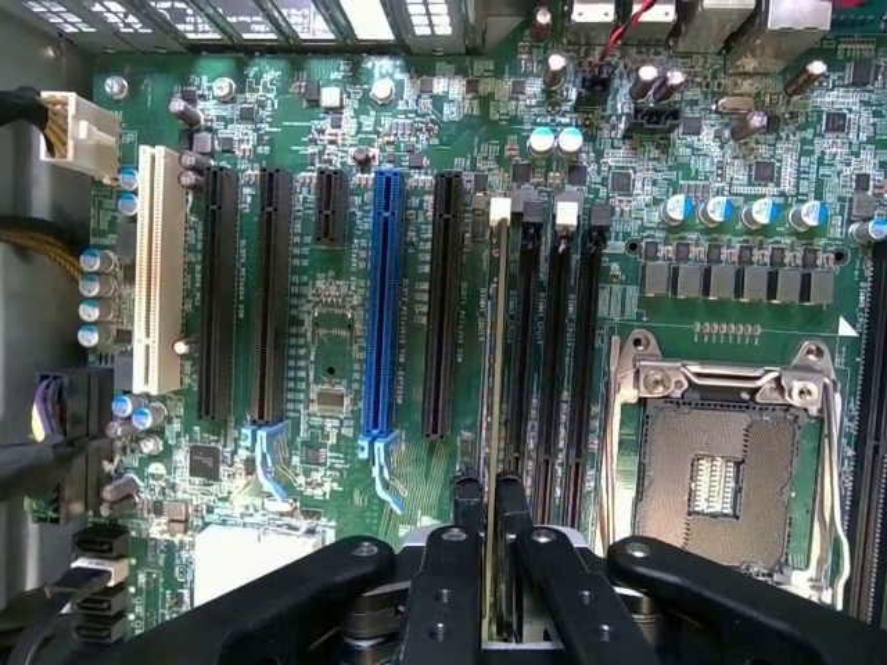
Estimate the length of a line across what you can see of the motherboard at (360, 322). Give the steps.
Actual size ≈ 27.2 cm
Edge pixels: (80, 333), (871, 304)
Apparent size = √((871 - 80)² + (333 - 304)²) = 792 px
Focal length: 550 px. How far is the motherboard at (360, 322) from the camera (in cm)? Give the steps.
Depth = focal length · actual size / apparent size = 550 · 27.2 / 792 = 18.9 cm
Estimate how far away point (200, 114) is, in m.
0.196
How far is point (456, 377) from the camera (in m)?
0.192
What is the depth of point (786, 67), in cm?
17.5
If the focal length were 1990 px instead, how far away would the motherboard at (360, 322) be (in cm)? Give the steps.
Depth = focal length · actual size / apparent size = 1990 · 27.2 / 792 = 68.3 cm
